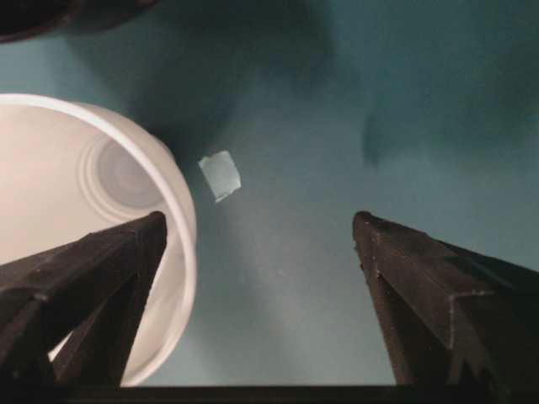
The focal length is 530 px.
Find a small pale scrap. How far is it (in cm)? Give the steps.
Pixel: (220, 176)
Edges: (212, 155), (230, 193)
Span in the image = √((230 - 212)² + (193 - 155)²) = 42 px
Real span ≈ 1.6 cm
Depth = focal length · real span / span in the image = 530 · 1.6 / 42 = 20.2 cm
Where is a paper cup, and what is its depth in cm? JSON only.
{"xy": [50, 219], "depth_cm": 17.7}
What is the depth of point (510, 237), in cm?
19.0
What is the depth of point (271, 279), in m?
0.20
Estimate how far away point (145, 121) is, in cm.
18.7
